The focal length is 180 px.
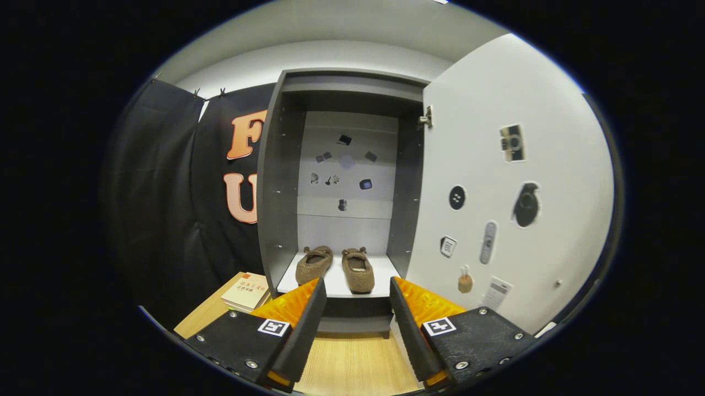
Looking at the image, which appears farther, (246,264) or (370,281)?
(246,264)

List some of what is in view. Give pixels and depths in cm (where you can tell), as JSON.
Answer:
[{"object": "brown fuzzy slippers", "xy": [359, 279], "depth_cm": 42.9}, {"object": "white cabinet door", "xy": [513, 209]}]

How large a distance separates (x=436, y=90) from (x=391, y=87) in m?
0.117

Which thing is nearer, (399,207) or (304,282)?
(304,282)

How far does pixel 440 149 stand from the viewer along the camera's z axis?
0.319 meters

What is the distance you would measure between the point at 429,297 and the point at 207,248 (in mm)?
1258

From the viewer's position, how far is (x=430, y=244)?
0.343m

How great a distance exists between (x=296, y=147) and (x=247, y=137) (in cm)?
56.2

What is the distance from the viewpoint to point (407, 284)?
0.128 m

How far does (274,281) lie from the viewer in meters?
0.384

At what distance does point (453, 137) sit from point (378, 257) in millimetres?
537

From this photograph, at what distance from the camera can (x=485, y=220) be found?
203 mm

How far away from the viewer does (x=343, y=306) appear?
578 mm

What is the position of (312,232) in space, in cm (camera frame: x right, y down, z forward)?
(-17.0, 11.6, 65.2)

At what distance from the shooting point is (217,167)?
0.822 metres

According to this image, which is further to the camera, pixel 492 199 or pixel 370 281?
pixel 370 281

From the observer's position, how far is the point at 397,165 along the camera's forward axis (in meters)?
0.626

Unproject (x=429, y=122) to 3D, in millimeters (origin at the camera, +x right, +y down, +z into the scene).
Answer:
(164, -217, 347)
